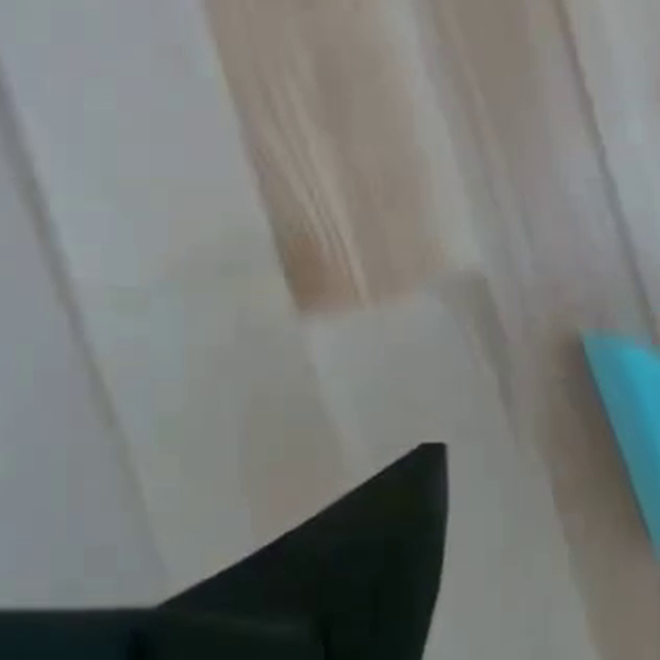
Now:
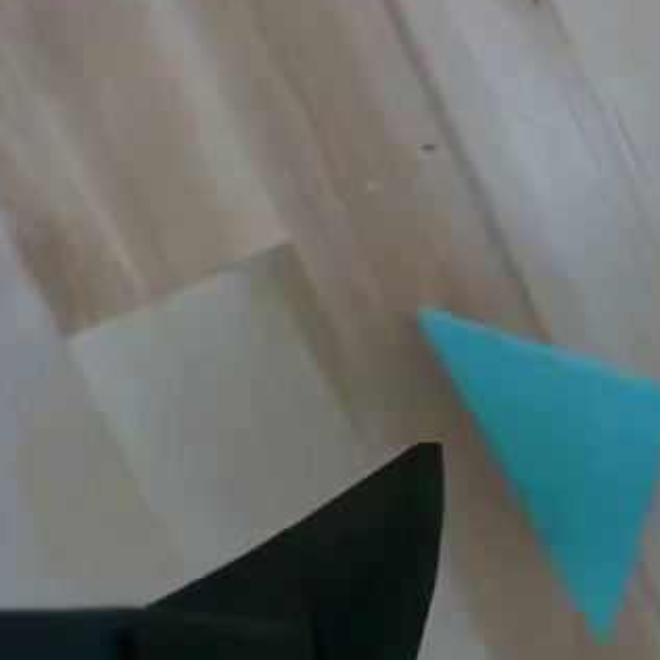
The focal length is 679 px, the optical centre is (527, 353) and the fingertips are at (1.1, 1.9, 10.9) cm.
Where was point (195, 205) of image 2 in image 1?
[416, 234]
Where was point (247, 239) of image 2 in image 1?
[452, 264]
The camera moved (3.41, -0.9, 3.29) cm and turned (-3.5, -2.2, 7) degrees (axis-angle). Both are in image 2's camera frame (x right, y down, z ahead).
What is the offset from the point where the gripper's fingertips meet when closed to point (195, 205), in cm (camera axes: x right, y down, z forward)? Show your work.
Same point in image 1: (416, 234)
Lens distortion: small
With the camera's turn undone = (416, 234) rotated by (3.5, 2.2, -7) degrees = (425, 205)
Shift in x = 425 − 195 = 230 px
Pixels from centre = 425 − 527 = -102 px
Depth = (focal length × move right − pixels from centre × move ahead) ÷ shift = (679 × 3.41 − (-102) × 3.29) ÷ 230 = (2315.39 − (-335.58)) ÷ 230 = 2650.97 ÷ 230 = 11.5 cm
Right of the camera = (x − centre x) × depth ÷ focal length = (195 − 527) × 11.5 ÷ 679 = -5.6 cm
Down from the camera = (y − centre y) × depth ÷ focal length = (205 − 353) × 11.5 ÷ 679 = -2.5 cm
From the fingertips = (right, down, depth) − fingertips = (-5.6, -2.5, 11.5) − (1.1, 1.9, 10.9) = (-6.7, -4.4, 0.6) cm
Would the fingertips close on that exact spot? no
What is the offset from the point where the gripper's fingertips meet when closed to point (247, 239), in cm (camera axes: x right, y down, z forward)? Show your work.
Same point in image 1: (452, 264)
Lens distortion: small
With the camera's turn undone = (452, 264) rotated by (3.5, 2.2, -7) degrees = (465, 230)
Shift in x = 465 − 247 = 218 px
Pixels from centre = 465 − 527 = -62 px
Depth = (focal length × move right − pixels from centre × move ahead) ÷ shift = (679 × 3.41 − (-62) × 3.29) ÷ 218 = (2315.39 − (-203.98)) ÷ 218 = 2519.37 ÷ 218 = 11.6 cm
Right of the camera = (x − centre x) × depth ÷ focal length = (247 − 527) × 11.6 ÷ 679 = -4.8 cm
Down from the camera = (y − centre y) × depth ÷ focal length = (239 − 353) × 11.6 ÷ 679 = -1.9 cm
From the fingertips = (right, down, depth) − fingertips = (-4.8, -1.9, 11.6) − (1.1, 1.9, 10.9) = (-5.9, -3.8, 0.7) cm
Would the fingertips close on that exact spot? no
